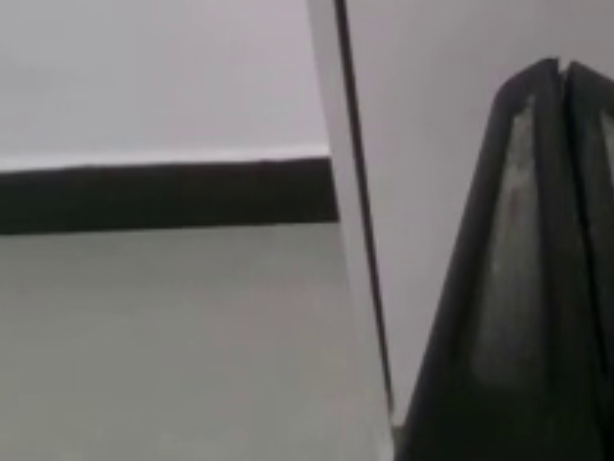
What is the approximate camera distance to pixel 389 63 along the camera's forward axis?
0.332 meters

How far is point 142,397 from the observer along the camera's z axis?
759 mm

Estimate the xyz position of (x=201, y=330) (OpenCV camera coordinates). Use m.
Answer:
(-0.078, 0.076, 0.787)

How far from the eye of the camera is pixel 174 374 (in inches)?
30.18

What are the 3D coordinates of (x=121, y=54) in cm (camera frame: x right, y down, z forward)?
(-13.1, -12.9, 72.3)

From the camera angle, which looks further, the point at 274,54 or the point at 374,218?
the point at 274,54

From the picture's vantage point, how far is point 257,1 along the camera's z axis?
677mm

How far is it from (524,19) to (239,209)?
1.721 feet

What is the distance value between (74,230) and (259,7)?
0.915ft

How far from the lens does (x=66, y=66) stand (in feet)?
2.419

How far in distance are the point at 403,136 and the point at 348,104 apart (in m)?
0.027

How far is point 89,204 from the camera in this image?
2.728 feet

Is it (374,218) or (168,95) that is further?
(168,95)

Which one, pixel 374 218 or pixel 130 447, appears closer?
pixel 374 218

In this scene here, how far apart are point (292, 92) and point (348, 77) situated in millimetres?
403

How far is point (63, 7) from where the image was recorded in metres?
0.698

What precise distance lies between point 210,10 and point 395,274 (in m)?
0.336

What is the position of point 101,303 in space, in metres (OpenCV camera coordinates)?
(-0.158, 0.056, 0.817)

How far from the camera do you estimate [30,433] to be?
2.484 feet

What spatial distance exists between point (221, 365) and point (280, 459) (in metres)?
0.093

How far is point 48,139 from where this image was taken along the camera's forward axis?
794mm
